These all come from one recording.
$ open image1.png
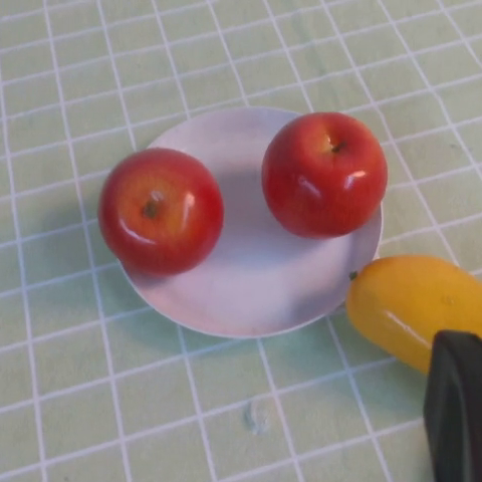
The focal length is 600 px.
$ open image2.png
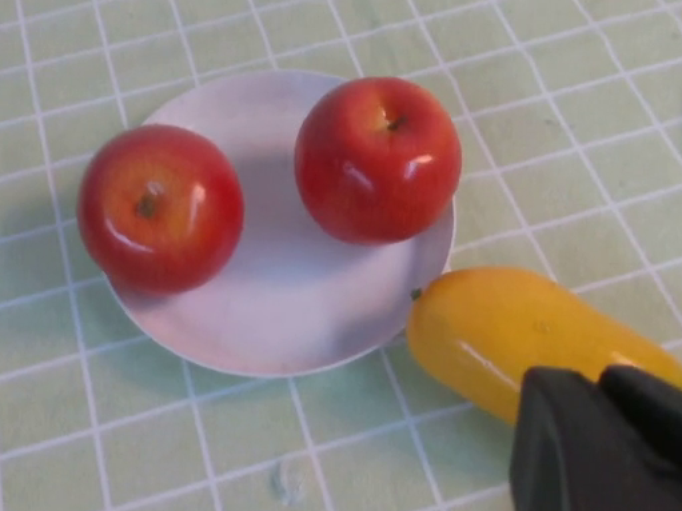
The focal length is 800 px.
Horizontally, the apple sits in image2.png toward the left.
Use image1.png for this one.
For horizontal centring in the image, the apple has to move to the right.
